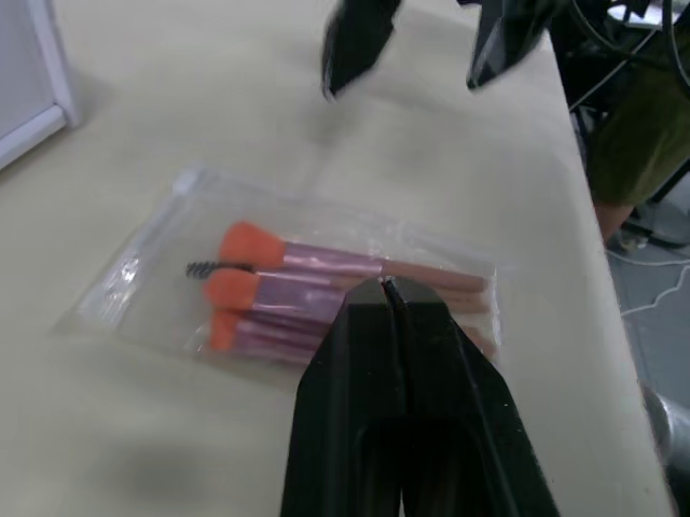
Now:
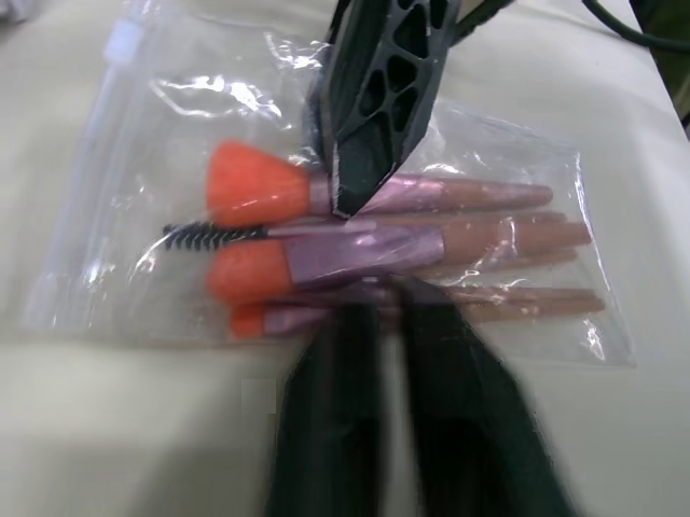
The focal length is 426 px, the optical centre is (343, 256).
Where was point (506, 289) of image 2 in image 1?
hidden
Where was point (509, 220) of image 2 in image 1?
hidden
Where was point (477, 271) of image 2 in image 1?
hidden
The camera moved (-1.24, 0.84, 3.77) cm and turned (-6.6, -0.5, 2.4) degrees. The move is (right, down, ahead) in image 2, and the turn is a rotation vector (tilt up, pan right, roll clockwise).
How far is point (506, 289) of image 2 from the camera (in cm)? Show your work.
In image 1: hidden, so can't triangulate
Estimated depth ≈ 11.1 cm
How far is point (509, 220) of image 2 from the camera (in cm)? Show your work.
In image 1: hidden, so can't triangulate
Estimated depth ≈ 11.8 cm
